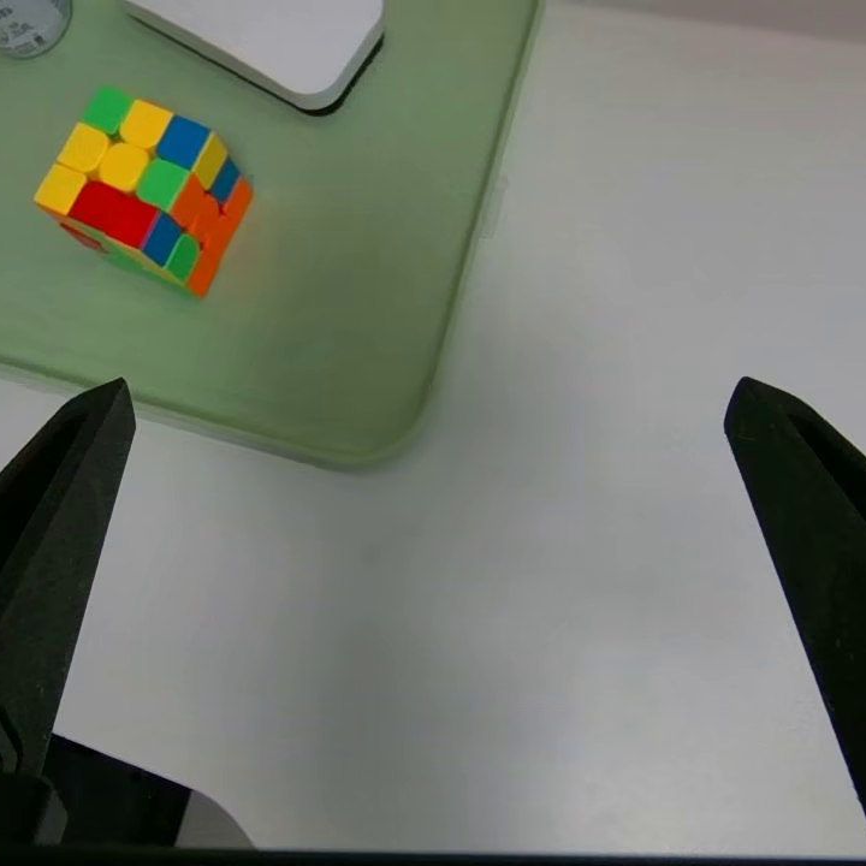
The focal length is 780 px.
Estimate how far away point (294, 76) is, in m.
0.327
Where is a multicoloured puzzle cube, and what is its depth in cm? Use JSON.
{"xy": [142, 190], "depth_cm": 29.7}
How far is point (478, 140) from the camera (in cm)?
33.5
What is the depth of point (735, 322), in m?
0.306
